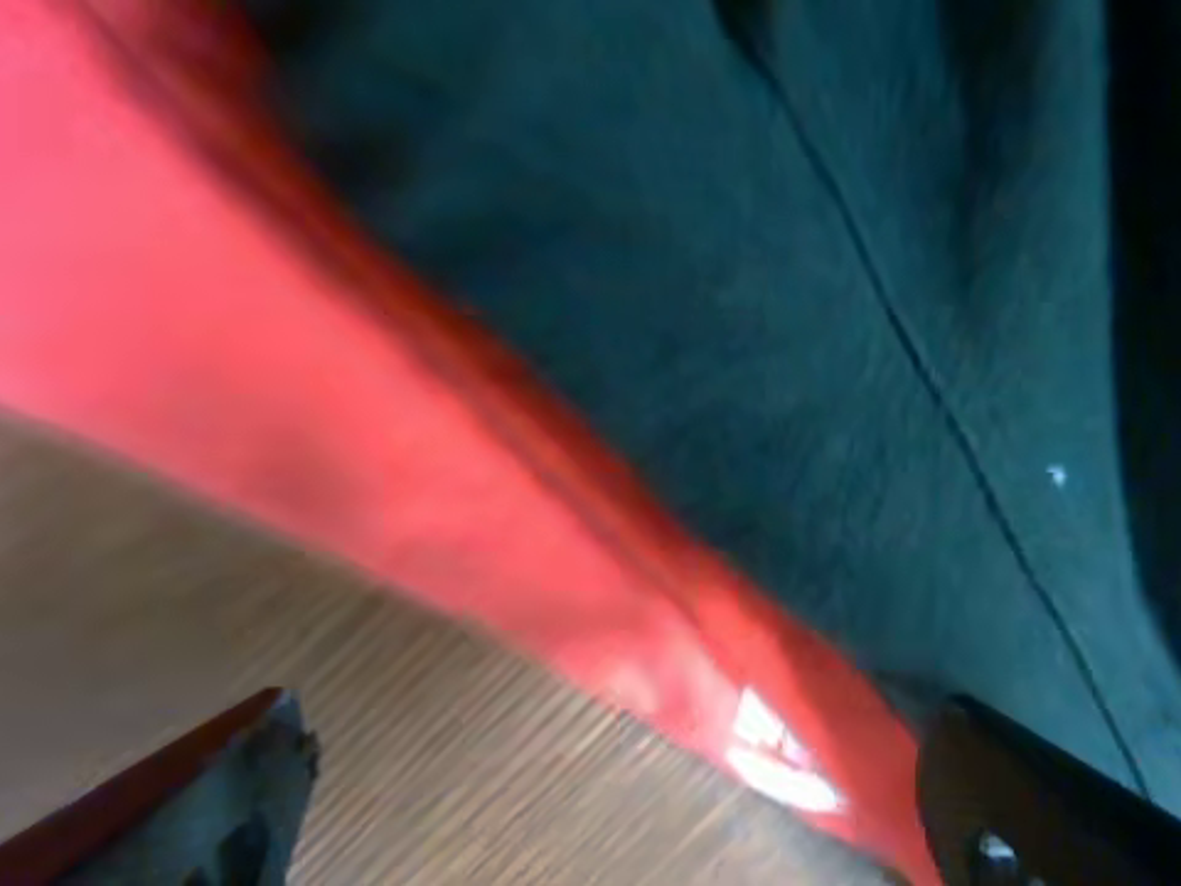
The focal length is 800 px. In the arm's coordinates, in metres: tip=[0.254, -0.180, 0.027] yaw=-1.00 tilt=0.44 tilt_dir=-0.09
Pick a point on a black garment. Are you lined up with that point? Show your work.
Black garment: at (1010, 527)
Where the gripper would land: (549, 636)
Offset right in the image: about 0.084 m
Offset up in the image: about 0.015 m
Image right, in the arm's axes = (cos(yaw), sin(yaw)) = (cos(-1.00), sin(-1.00)) = (0.540, -0.841)
Image up, in the arm's axes = (-sin(yaw), cos(yaw)) = (0.841, 0.540)
Move = offset right * image right + offset up * image up = 0.084 * (0.540, -0.841) + 0.015 * (0.841, 0.540) = (0.058, -0.063) m
Goal = tip + move = (0.254, -0.180) + (0.058, -0.063) = (0.312, -0.243) m
Length of the move = sqrt(0.058^2 + (-0.063)^2) = 0.086 m
Lined up (within 0.02 m)? 0.086 >= 0.02, so no
